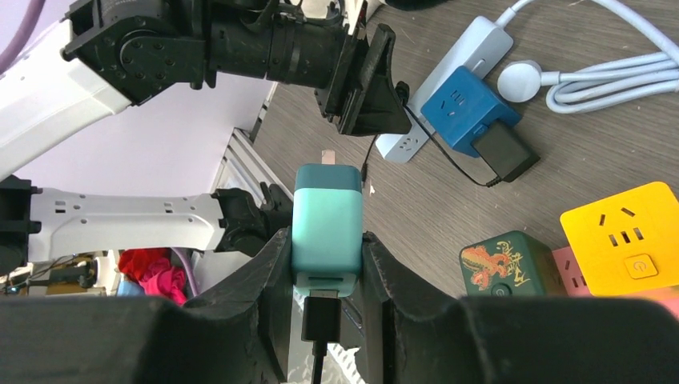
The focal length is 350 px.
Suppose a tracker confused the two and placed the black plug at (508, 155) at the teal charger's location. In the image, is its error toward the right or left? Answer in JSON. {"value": "left"}
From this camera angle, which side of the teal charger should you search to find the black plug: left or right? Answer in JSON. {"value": "right"}
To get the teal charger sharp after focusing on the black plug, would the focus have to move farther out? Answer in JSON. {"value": "no"}
